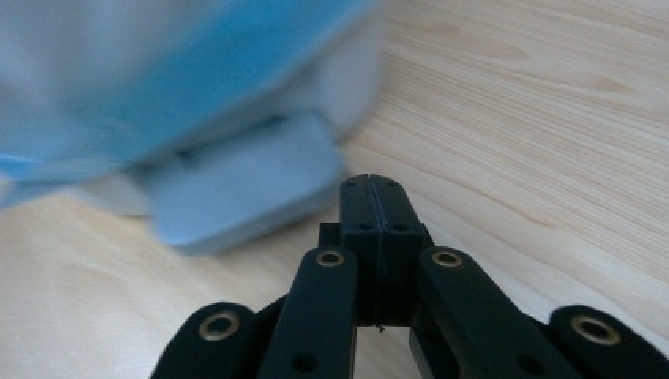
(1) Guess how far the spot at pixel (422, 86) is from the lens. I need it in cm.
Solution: 18.1
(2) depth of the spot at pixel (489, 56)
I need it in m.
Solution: 0.189
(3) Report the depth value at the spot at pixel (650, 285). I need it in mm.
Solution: 120
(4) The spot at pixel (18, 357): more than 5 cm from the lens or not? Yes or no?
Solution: yes
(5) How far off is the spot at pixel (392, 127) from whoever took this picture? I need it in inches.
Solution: 6.6
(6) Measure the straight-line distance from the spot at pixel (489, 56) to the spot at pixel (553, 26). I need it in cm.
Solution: 4.8
